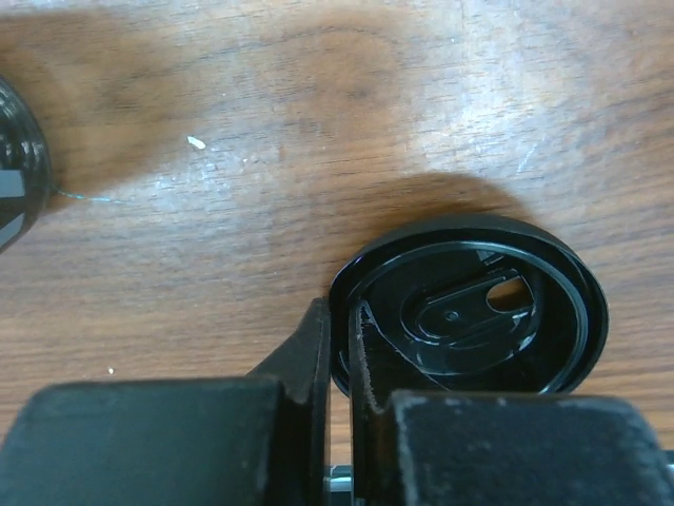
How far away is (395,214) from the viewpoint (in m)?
0.138

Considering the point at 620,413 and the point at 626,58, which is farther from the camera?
the point at 626,58

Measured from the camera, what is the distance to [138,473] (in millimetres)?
29

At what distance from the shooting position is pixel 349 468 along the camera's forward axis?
0.684 feet

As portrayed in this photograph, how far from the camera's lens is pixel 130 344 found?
0.556 ft

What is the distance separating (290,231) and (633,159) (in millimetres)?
111

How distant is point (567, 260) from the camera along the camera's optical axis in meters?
0.129

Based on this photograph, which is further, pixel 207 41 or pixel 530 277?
pixel 530 277

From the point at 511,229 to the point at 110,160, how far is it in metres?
0.128

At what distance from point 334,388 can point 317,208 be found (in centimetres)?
8.3

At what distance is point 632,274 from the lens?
14.7 centimetres

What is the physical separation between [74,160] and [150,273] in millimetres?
45

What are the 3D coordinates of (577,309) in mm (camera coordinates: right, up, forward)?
(76, -16, 135)

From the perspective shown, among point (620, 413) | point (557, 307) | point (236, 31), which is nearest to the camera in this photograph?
point (620, 413)

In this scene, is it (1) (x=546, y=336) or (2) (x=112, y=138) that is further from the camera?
(1) (x=546, y=336)

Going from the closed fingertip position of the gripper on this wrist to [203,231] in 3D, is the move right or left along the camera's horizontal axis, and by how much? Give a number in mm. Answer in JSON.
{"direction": "left", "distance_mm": 48}

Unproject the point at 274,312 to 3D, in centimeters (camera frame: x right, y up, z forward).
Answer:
(-2.7, -2.0, 15.9)

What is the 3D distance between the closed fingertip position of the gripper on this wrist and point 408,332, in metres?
0.027

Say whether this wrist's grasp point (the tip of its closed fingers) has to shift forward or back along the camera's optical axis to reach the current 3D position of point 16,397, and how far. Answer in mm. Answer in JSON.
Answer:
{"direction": "forward", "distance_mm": 38}

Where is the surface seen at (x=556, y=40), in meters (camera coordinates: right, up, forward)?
(0.058, 0.060, 0.112)

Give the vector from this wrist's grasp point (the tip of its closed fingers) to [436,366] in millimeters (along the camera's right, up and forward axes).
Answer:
(37, -24, 13)

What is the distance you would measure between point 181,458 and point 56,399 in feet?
0.040

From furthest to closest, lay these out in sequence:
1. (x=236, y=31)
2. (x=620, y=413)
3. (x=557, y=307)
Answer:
(x=557, y=307) → (x=236, y=31) → (x=620, y=413)

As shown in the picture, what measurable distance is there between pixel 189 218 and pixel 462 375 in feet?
0.389

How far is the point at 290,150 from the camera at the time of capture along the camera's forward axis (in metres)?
0.129

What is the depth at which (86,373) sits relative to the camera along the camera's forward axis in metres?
0.179

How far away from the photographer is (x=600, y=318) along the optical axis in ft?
0.431
